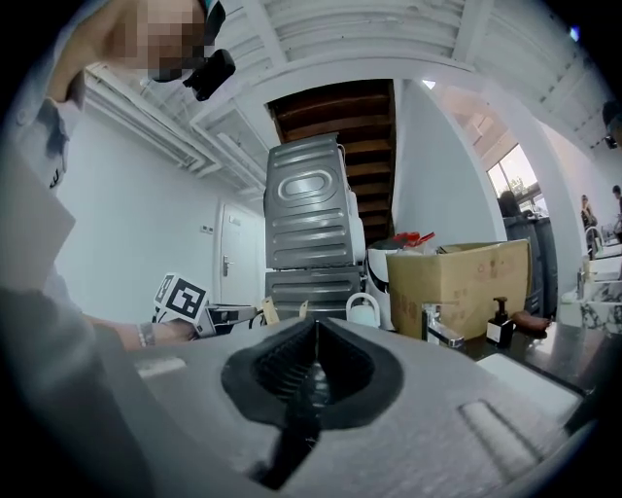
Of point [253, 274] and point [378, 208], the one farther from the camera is point [253, 274].
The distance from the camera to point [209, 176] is 1.94 metres.
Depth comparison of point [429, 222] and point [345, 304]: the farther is point [429, 222].
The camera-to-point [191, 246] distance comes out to 1.65 metres.
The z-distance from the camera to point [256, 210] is 3.15 metres.
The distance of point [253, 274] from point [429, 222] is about 2.98 metres.
